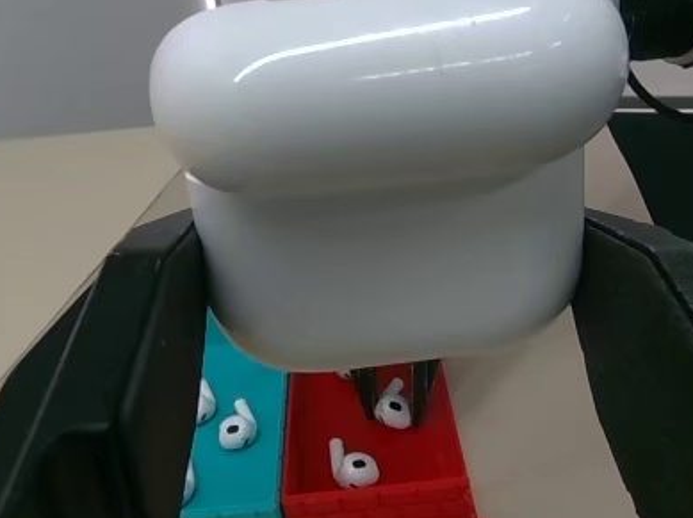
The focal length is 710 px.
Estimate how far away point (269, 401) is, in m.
0.34
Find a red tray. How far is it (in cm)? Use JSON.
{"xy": [419, 508], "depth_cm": 25.5}
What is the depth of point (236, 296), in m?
0.09
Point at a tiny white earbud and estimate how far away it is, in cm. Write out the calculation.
Pixel: (237, 431)
Edges: (227, 447), (250, 412)
Size in pixels = sqrt((250 - 227)^2 + (447 - 412)^2) = 42 px
Physical size: about 1.9 cm
Depth = focal length * physical size / size in pixels = 710 * 1.9 / 42 = 32.1 cm
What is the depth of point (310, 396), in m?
0.34
